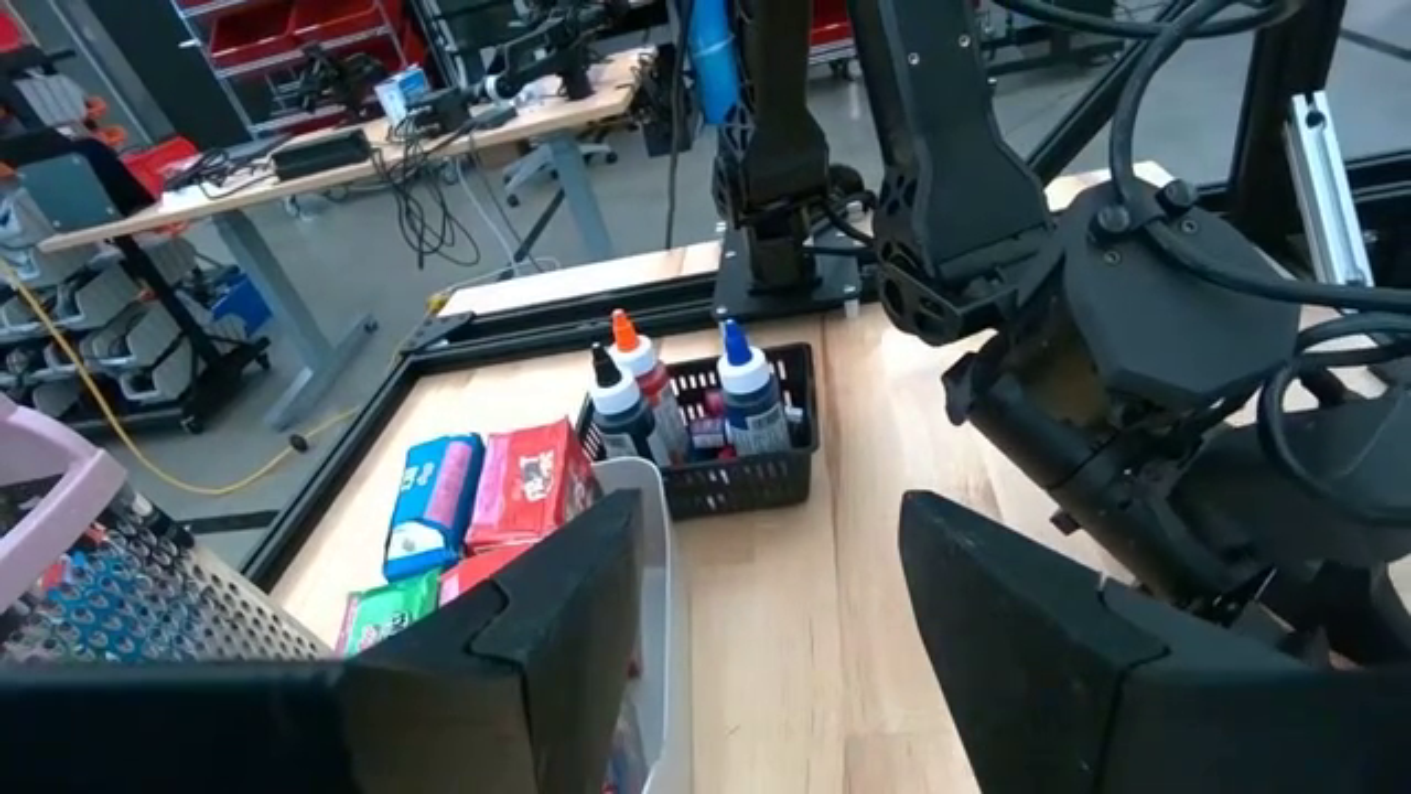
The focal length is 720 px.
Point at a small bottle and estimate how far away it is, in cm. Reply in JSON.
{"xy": [757, 420], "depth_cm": 40.5}
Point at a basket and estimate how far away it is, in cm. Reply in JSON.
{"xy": [761, 481], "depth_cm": 42.0}
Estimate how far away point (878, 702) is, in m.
0.326
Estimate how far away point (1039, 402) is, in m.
0.266
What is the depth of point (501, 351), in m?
0.668
